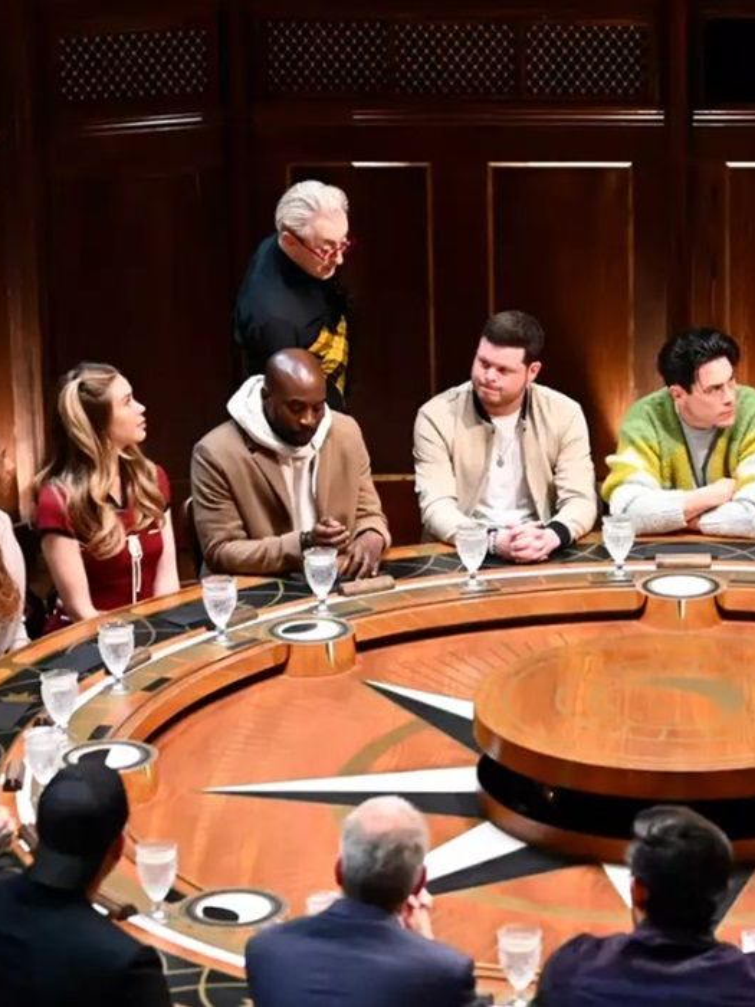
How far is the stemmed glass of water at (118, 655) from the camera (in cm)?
569.5
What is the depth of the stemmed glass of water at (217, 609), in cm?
598.8
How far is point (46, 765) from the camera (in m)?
5.148
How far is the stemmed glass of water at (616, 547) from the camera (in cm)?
653.5
